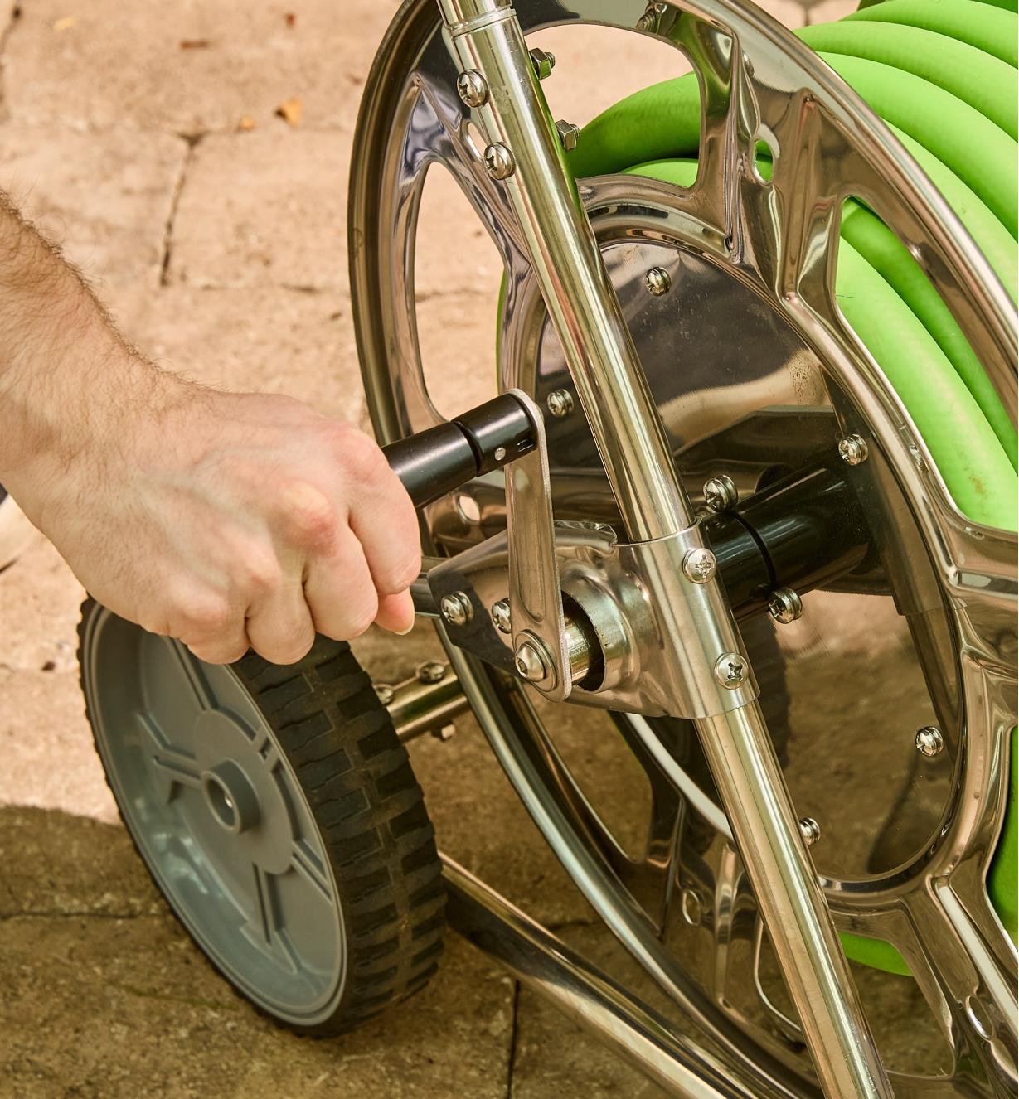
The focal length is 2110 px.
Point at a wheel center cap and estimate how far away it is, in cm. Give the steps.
Position in the image: (230, 797)
Endpoints: (215, 765), (245, 830)
Apparent span = sqrt((245 - 215)^2 + (830 - 765)^2) = 72 px
Actual span ≈ 2.9 cm
Depth = focal length * actual span / apparent span = 2110 * 2.9 / 72 = 85.0 cm
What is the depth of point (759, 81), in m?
0.632
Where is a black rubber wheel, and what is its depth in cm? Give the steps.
Position in the image: (270, 820)
Endpoints: (89, 599), (402, 998)
Apparent span = sqrt((402 - 89)^2 + (998 - 599)^2) = 507 px
Actual span ≈ 20.7 cm
Depth = focal length * actual span / apparent span = 2110 * 20.7 / 507 = 86.1 cm
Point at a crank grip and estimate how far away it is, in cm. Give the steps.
Position in the image: (462, 448)
Endpoints: (397, 476), (530, 418)
Apparent span = sqrt((530 - 397)^2 + (476 - 418)^2) = 145 px
Actual span ≈ 4.5 cm
Depth = focal length * actual span / apparent span = 2110 * 4.5 / 145 = 65.5 cm
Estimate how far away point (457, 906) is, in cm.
85.5
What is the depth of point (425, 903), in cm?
82.0
